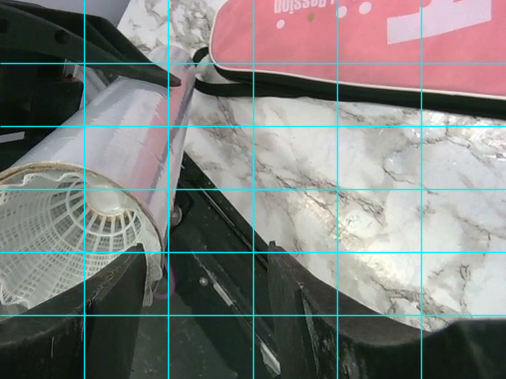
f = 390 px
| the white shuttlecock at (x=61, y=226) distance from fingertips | 6 cm |
